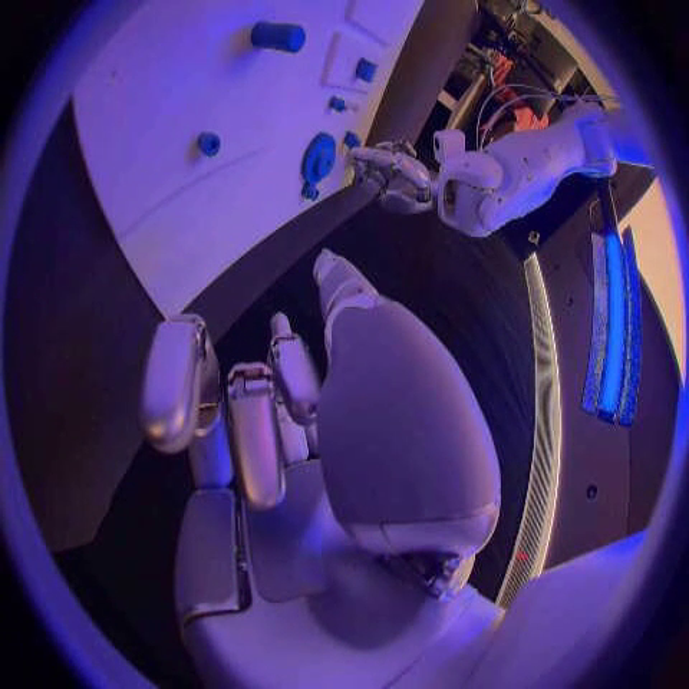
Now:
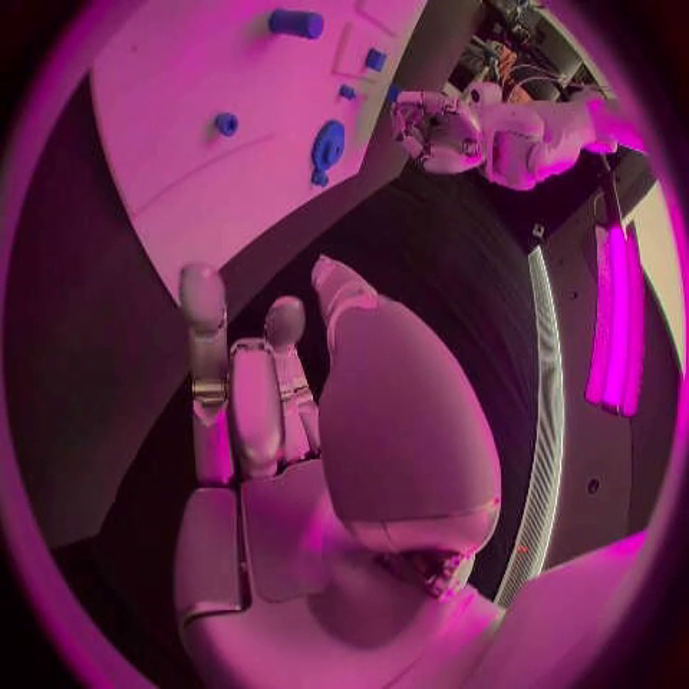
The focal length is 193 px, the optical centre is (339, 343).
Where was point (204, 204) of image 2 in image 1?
[191, 222]
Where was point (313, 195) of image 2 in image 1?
[304, 209]
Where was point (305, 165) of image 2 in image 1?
[295, 178]
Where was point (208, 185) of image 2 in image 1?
[195, 204]
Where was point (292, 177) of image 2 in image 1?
[281, 191]
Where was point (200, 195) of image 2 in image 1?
[186, 214]
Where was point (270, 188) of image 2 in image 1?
[259, 203]
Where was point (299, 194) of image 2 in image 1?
[289, 208]
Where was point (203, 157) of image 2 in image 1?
[187, 176]
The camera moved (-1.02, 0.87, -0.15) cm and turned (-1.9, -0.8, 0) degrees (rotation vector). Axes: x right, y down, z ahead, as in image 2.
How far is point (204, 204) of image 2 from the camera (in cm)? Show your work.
In image 1: (191, 222)
Lens distortion: too large to triangulate
Depth ≈ 13.0 cm
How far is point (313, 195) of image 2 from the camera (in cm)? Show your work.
In image 1: (304, 209)
Lens distortion: too large to triangulate
Depth ≈ 28.8 cm
